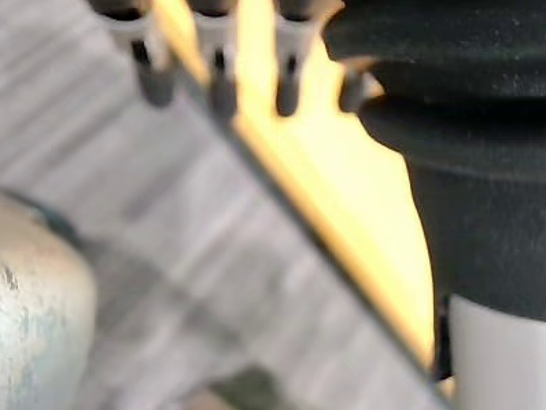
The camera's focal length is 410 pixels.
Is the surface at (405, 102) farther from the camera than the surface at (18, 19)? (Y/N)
N

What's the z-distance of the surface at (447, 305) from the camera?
about 106mm

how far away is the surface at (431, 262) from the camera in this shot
about 106mm

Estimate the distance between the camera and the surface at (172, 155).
about 588mm

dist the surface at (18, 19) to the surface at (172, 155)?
about 252mm

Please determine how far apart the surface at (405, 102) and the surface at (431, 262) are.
about 44mm

